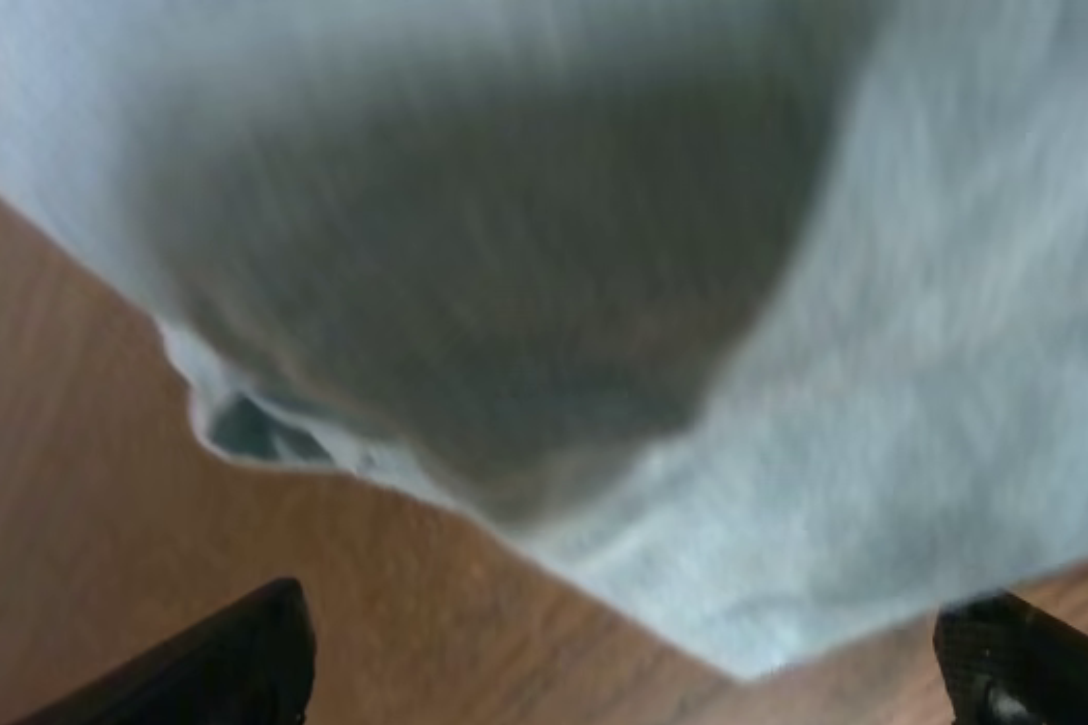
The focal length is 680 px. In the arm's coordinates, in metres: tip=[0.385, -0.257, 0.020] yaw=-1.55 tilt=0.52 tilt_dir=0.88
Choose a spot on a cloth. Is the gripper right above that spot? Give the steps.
Cloth: at (774, 291)
Where the gripper would land: (670, 561)
Offset right in the picture ~ 0.015 m
Offset up in the picture ~ 0.045 m
Picture right, in the arm's axes = (cos(yaw), sin(yaw)) = (cos(-1.55), sin(-1.55)) = (0.021, -1.000)
Picture up, in the arm's axes = (-sin(yaw), cos(yaw)) = (1.000, 0.021)
Move = offset right * picture right + offset up * picture up = 0.015 * (0.021, -1.000) + 0.045 * (1.000, 0.021) = (0.045, -0.014) m
New position = tip + move = (0.385, -0.257) + (0.045, -0.014) = (0.430, -0.271) m
Length of the move = sqrt(0.045**2 + (-0.014)**2) = 0.047 m
Lined up (within 0.02 m)? 0.047 >= 0.02, so no
